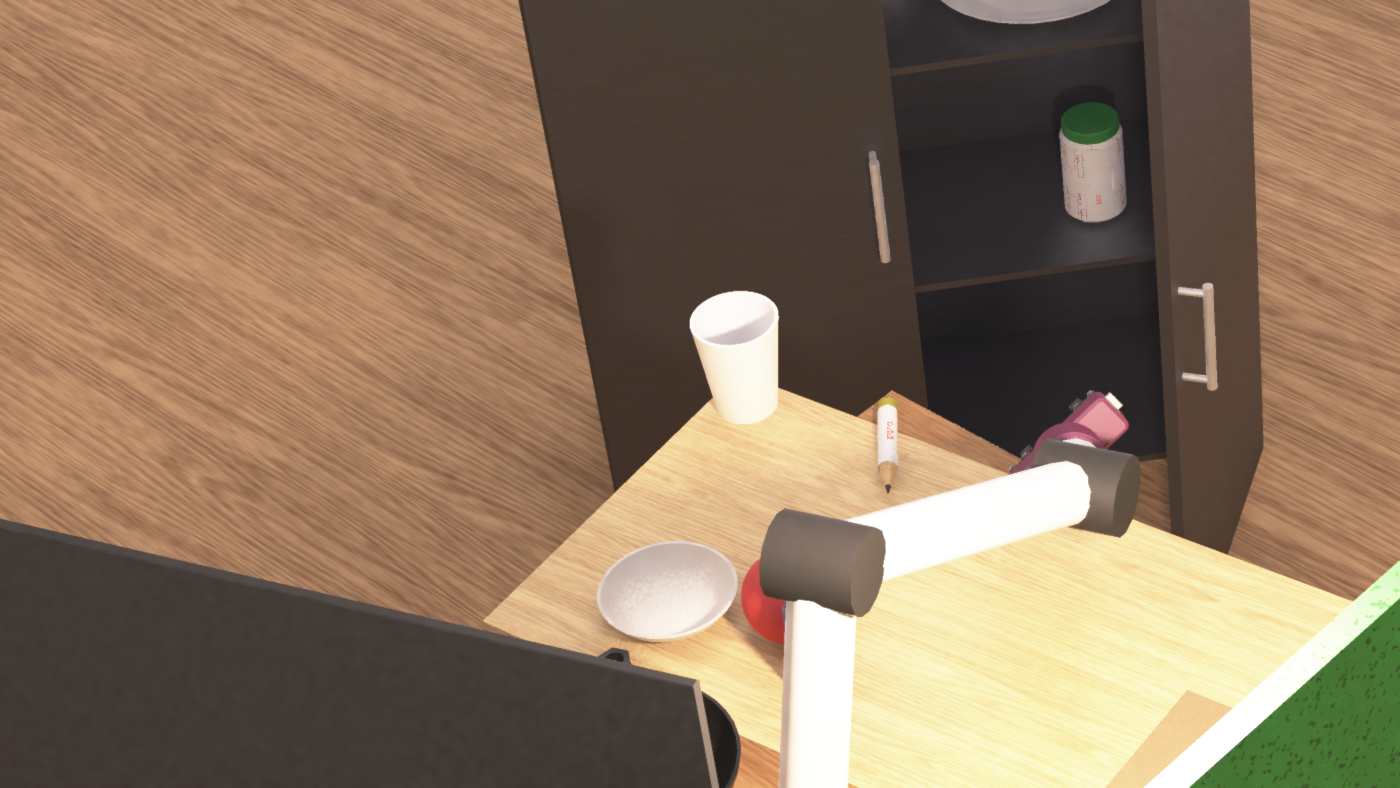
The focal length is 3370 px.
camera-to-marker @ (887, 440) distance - 2.9 meters.
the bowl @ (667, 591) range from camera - 2.8 meters.
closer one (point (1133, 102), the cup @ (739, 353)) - The cup @ (739, 353).
